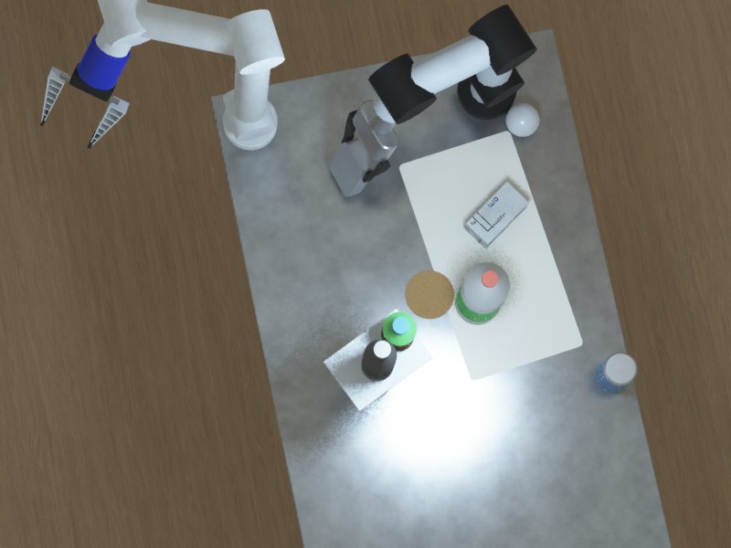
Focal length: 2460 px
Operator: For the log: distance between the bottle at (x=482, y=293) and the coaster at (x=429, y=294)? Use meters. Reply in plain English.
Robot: Around 0.28 m.
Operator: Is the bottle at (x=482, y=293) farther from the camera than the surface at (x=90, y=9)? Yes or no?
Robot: No.
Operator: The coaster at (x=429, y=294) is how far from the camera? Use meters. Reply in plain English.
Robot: 4.87 m, roughly.
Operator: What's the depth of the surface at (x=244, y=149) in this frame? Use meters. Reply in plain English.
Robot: 4.90 m, roughly.
